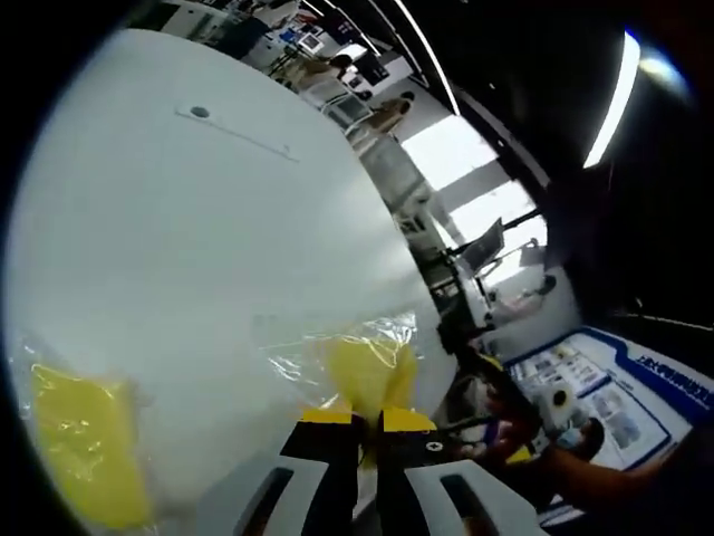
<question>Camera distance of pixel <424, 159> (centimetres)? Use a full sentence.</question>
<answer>Pixel <424, 159> has a depth from the camera of 408.2cm.</answer>
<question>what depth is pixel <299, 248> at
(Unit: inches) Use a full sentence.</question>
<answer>The estimated depth of pixel <299, 248> from the camera is 12.3in.</answer>
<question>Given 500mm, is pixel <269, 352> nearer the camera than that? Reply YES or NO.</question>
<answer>YES</answer>
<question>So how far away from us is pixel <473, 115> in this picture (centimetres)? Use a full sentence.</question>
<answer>From where the picture was taken, pixel <473, 115> is about 336.0cm away.</answer>
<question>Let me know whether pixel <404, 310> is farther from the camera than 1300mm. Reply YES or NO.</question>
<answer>NO</answer>
